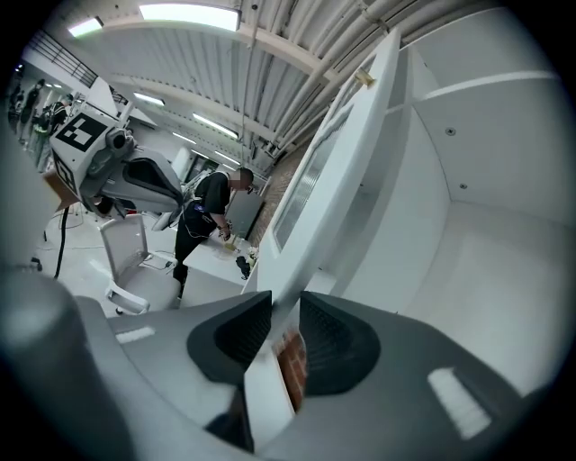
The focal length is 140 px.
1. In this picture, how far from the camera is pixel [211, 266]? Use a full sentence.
From the viewpoint of this photo, pixel [211, 266] is 1.02 meters away.
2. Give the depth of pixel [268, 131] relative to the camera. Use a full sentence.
From where the picture was taken, pixel [268, 131] is about 2.55 meters away.
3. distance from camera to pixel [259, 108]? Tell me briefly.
The scene depth at pixel [259, 108] is 1.98 meters.
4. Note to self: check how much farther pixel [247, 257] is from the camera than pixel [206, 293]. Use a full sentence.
The additional distance from the camera to pixel [247, 257], beyond pixel [206, 293], is 0.47 meters.
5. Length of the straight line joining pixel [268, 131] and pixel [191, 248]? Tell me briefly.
Going straight from pixel [268, 131] to pixel [191, 248] covers 2.66 meters.
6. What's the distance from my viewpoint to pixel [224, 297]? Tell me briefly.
The distance between the lens and pixel [224, 297] is 1.01 meters.
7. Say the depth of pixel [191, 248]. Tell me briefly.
The photo places pixel [191, 248] at a depth of 1.21 meters.
